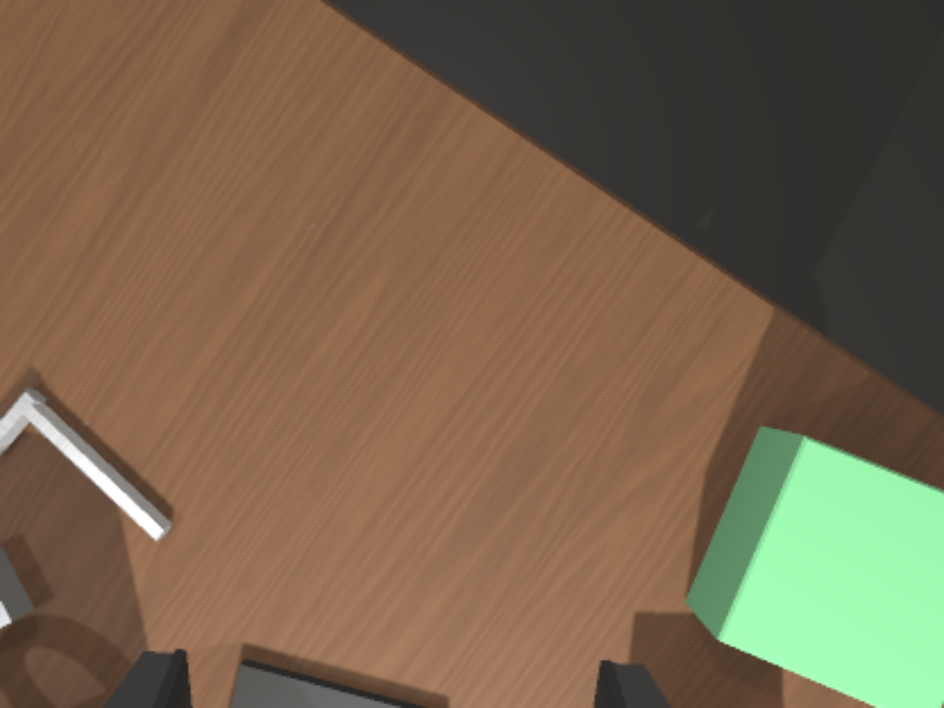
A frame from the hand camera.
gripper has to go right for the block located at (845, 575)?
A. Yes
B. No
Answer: A
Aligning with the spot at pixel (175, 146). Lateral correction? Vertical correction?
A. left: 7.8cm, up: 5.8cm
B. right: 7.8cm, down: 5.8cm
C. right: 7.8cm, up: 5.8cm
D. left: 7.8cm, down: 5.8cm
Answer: A
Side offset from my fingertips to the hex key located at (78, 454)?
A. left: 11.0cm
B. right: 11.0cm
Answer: A
